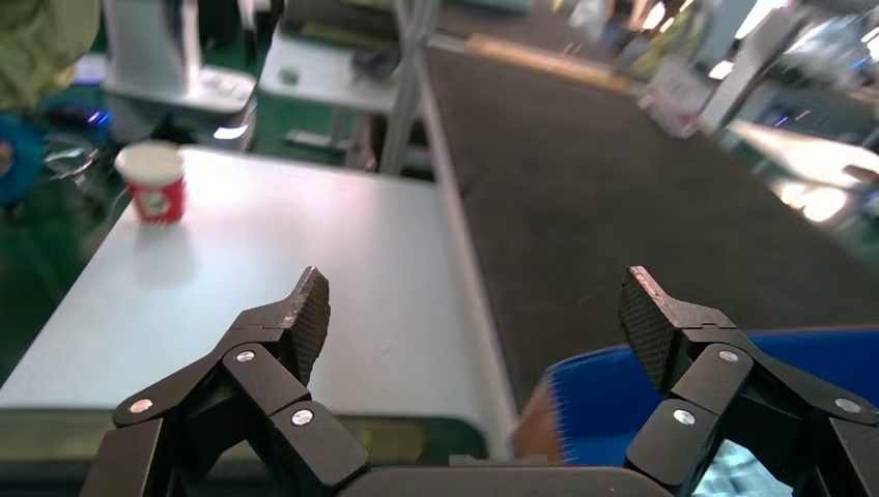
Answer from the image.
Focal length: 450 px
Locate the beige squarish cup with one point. No beige squarish cup in view, so I can't say.
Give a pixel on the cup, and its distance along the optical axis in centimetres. (151, 181), 62 cm
